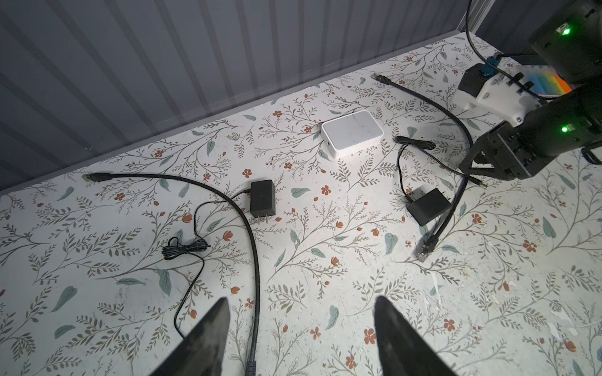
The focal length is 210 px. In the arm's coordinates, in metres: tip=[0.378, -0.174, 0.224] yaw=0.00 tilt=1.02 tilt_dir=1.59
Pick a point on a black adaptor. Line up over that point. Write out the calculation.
Black adaptor: pixel (431, 205)
Spot straight below the gripper: (303, 321)
Gap right in the image ≈ 0.196 m
Gap up in the image ≈ 0.139 m
Image right, in the arm's axes = (cos(yaw), sin(yaw)) = (cos(0.00), sin(0.00)) = (1.000, 0.000)
Image up, in the arm's axes = (-sin(yaw), cos(yaw)) = (0.000, 1.000)
Move = gap right × image right + gap up × image up = 0.196 × (1.000, 0.000) + 0.139 × (0.000, 1.000) = (0.196, 0.139) m
New position = tip + move = (0.378, -0.174) + (0.196, 0.139) = (0.574, -0.035) m
Length of the move = √(0.196² + 0.139²) = 0.240 m
Already lined up (within 0.02 m)? 0.240 ≥ 0.02, so no
